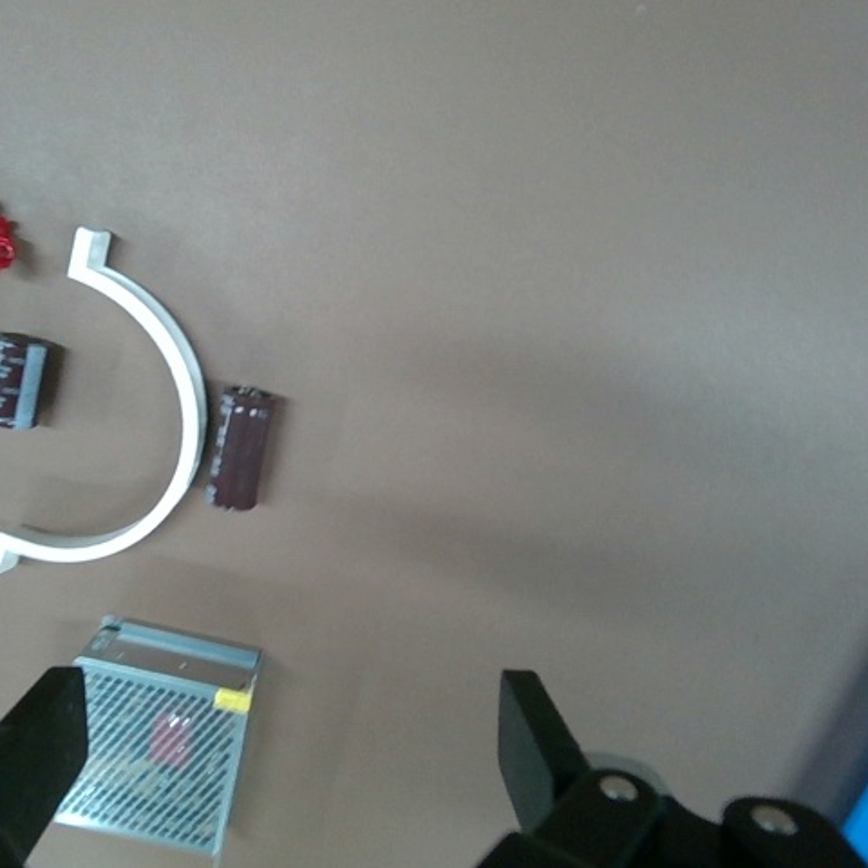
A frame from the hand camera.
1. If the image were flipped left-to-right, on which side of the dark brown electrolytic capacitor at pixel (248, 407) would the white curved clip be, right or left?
Right
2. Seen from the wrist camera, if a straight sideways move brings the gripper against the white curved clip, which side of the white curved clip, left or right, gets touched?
Right
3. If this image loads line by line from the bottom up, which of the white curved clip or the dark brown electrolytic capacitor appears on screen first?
The dark brown electrolytic capacitor
